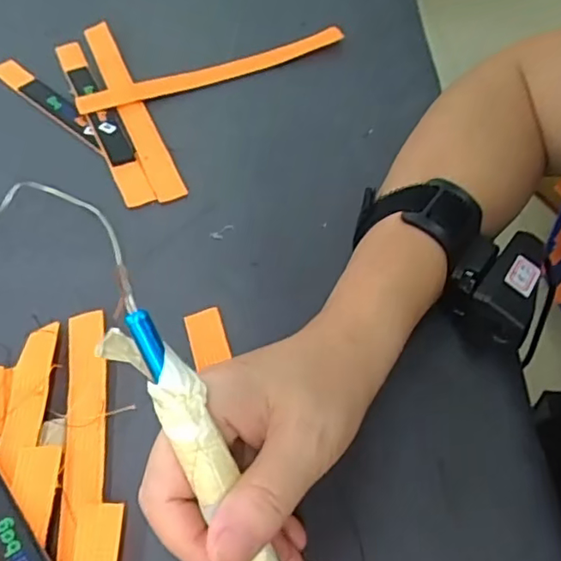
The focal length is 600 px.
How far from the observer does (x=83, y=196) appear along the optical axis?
1.365 ft

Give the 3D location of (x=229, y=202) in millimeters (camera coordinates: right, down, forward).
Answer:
(-35, -53, 404)

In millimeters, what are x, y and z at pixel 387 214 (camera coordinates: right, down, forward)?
(57, -36, 319)

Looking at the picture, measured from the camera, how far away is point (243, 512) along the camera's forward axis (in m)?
0.210

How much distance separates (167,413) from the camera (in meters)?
0.213

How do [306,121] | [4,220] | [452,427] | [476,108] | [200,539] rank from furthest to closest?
1. [306,121]
2. [4,220]
3. [476,108]
4. [452,427]
5. [200,539]

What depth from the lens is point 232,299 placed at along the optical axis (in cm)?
36.0

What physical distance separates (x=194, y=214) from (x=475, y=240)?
0.183 meters

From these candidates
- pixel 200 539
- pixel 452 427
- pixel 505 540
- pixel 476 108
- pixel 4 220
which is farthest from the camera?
pixel 4 220

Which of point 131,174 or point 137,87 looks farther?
point 137,87

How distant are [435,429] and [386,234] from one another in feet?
0.329

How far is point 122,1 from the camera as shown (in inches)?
31.67

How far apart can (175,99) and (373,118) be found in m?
0.160

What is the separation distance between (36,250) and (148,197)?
8.2cm

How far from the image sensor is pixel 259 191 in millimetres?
415

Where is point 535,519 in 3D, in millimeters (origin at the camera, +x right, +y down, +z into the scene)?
(114, 107, 266)

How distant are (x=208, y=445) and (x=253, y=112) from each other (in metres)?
0.310

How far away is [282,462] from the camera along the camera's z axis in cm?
22.2

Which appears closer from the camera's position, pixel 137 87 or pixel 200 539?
pixel 200 539

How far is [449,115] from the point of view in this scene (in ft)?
1.155

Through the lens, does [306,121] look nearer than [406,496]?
No

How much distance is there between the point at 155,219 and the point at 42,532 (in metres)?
0.204

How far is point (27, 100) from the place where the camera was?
48.9 cm
